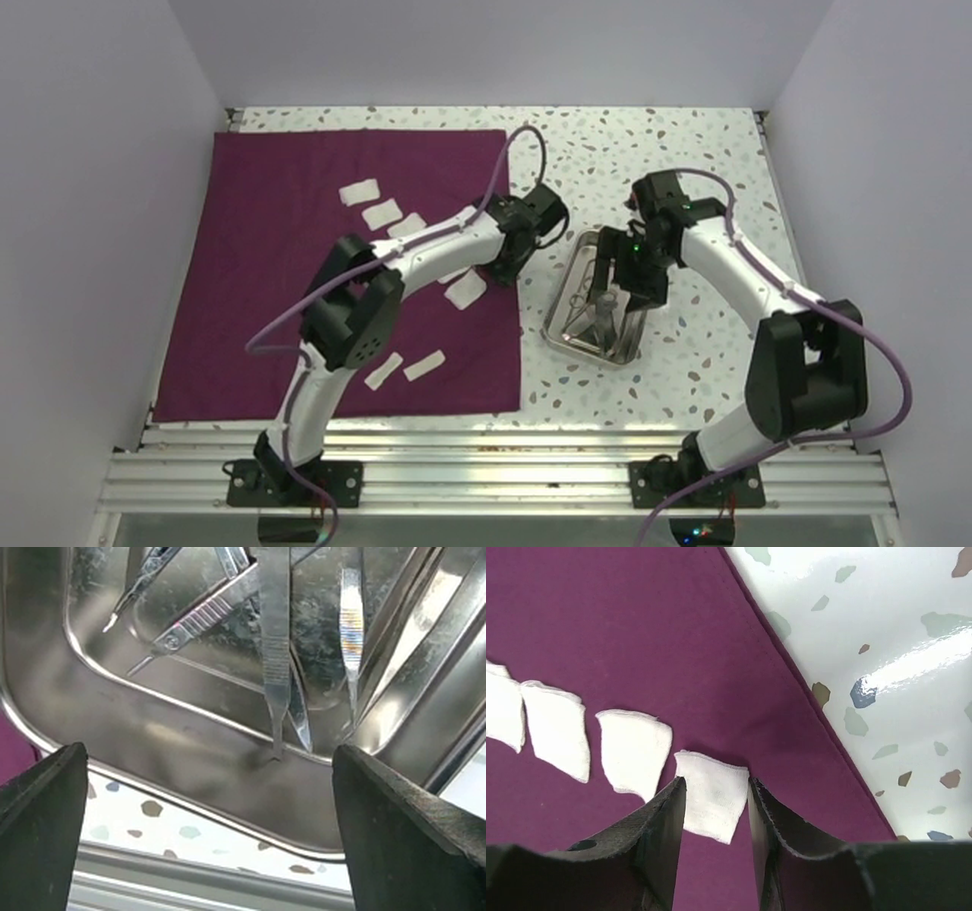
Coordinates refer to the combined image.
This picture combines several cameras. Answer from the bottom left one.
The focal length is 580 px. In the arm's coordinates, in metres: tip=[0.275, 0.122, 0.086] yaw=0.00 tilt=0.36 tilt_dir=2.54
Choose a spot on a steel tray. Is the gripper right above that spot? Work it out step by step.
Steel tray: pixel (34, 665)
Spot straight below the gripper: (270, 620)
Offset right in the picture: about -0.091 m
Offset up in the picture: about -0.029 m
Picture right, in the arm's axes = (cos(yaw), sin(yaw)) = (cos(0.00), sin(0.00)) = (1.000, 0.000)
Picture up, in the arm's axes = (-sin(yaw), cos(yaw)) = (0.000, 1.000)
Move = offset right * picture right + offset up * picture up = -0.091 * (1.000, 0.000) + (-0.029) * (0.000, 1.000) = (-0.091, -0.029) m
Goal = tip + move = (0.275, 0.122) + (-0.091, -0.029) = (0.184, 0.093) m
Length of the move = sqrt((-0.091)^2 + (-0.029)^2) = 0.096 m
Lined up (within 0.02 m)? 0.096 >= 0.02, so no
